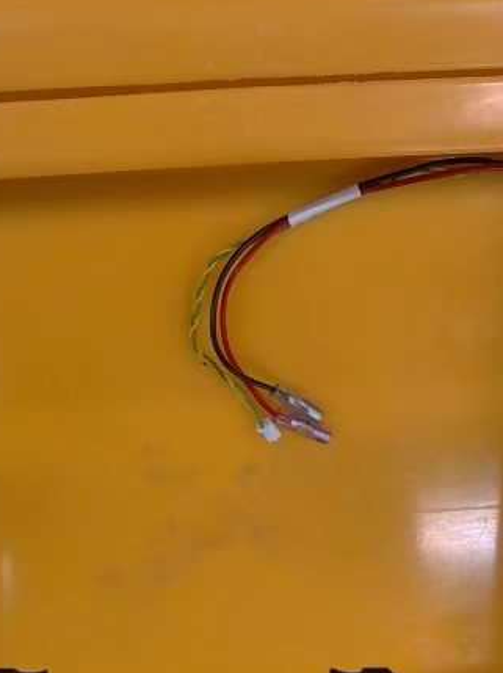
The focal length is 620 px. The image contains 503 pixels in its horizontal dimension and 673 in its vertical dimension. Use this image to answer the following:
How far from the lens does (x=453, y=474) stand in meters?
0.249

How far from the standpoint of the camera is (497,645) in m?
0.282

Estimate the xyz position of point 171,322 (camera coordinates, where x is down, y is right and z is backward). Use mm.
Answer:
(-5, -28, -214)

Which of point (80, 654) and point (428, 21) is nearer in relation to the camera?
point (428, 21)

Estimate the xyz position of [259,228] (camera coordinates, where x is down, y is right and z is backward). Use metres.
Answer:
(-0.035, 0.002, -0.208)

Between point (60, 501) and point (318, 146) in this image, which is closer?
point (318, 146)

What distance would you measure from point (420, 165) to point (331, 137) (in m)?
0.077

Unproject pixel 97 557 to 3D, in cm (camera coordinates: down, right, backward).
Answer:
(9.0, -6.2, -24.1)

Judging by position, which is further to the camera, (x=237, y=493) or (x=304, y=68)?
(x=237, y=493)

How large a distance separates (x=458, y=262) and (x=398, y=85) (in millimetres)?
96

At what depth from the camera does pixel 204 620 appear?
257mm

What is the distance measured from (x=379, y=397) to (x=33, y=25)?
16.5 cm

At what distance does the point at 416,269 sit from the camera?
0.720 feet

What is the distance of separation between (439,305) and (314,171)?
0.065 metres

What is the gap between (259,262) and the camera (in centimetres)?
21.1

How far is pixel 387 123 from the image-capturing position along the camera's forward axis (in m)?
0.140

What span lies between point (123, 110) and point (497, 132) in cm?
8.1

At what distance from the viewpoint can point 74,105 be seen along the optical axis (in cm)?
13.0

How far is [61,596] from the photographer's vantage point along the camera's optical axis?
24.5 centimetres

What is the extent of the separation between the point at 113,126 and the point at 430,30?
6.8 cm

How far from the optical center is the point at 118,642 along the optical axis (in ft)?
0.840

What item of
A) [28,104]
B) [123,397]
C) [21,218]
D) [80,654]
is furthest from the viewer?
[80,654]

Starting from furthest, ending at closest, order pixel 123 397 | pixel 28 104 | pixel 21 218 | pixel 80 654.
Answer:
pixel 80 654
pixel 123 397
pixel 21 218
pixel 28 104
